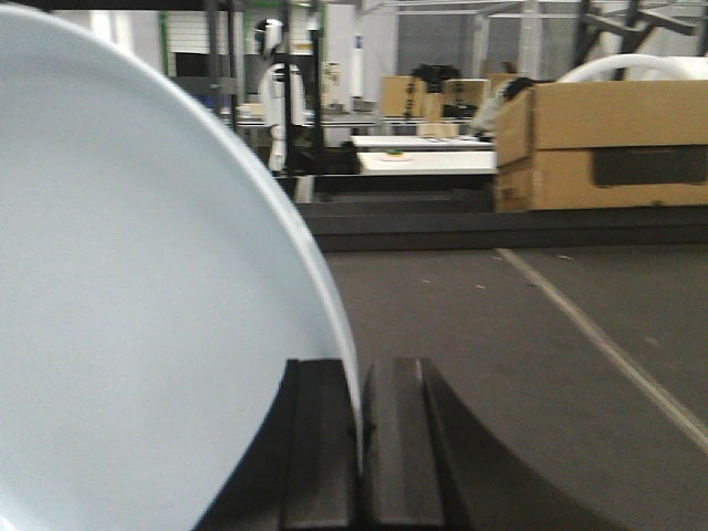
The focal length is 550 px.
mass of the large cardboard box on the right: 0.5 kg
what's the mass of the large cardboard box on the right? 0.5 kg
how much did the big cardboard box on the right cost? Can't tell the cost of the box from a photo.
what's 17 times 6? 102
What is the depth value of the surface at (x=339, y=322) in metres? 0.113
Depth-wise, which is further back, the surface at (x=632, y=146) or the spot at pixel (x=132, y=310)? surface at (x=632, y=146)
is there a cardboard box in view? yes, there is
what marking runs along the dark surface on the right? a pale straight line
